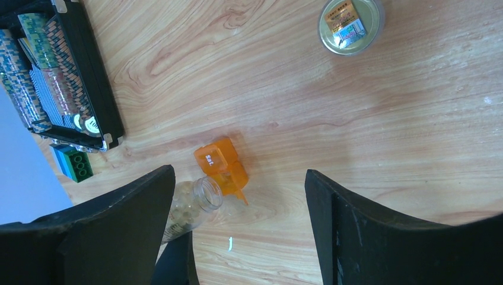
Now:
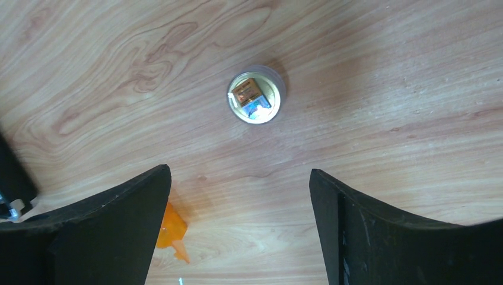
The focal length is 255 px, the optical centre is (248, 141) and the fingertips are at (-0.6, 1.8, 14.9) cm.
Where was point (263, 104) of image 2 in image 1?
[358, 29]
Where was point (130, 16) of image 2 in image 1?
out of view
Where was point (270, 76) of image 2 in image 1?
out of view
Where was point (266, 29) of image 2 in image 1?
out of view
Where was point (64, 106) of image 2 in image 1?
[159, 46]
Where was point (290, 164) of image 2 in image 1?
[375, 111]
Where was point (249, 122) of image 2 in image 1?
[338, 53]
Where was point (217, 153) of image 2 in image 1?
[294, 96]
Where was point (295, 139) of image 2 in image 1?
[385, 80]
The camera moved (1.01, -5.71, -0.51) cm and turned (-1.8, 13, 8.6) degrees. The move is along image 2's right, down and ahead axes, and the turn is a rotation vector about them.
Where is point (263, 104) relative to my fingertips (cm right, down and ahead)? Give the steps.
Same point in image 1: (358, 29)
Lens distortion: small
Without the rotation = (358, 29) rotated by (1.8, -13, -8.6) degrees = (279, 16)
Parallax in y = 16 - 104 = -88 px
Pixels from centre = 16 - 141 = -125 px
Depth = (focal length * move down - pixels from centre * move ahead) / parallax = (255 * (-5.71) - (-125) * (-0.51)) / (-88) = (-1456.05 - 63.75) / (-88) = -1519.8 / (-88) = 17.3 cm
Right of the camera = (x - centre x) * depth / focal length = (263 - 248) * 17.3 / 255 = 1.0 cm
Down from the camera = (y - centre y) * depth / focal length = (104 - 141) * 17.3 / 255 = -2.5 cm
Offset = (right, down, depth) - fingertips = (1.0, -2.5, 17.3) - (-0.6, 1.8, 14.9) = (1.6, -4.3, 2.4) cm
If I closed now, would that point be between the fingertips? no
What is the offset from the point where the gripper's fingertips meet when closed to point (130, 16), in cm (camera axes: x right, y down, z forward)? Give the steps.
Same point in image 1: out of view, so can't triangulate
Depth by eye ~ 18.4 cm
Right of the camera = (x - centre x) * depth / focal length = (130 - 248) * 18.4 / 255 = -8.5 cm
Down from the camera = (y - centre y) * depth / focal length = (16 - 141) * 18.4 / 255 = -9.0 cm
Offset = (right, down, depth) - fingertips = (-8.5, -9.0, 18.4) - (-0.6, 1.8, 14.9) = (-7.9, -10.8, 3.5) cm
If I closed now, would that point be between the fingertips? no
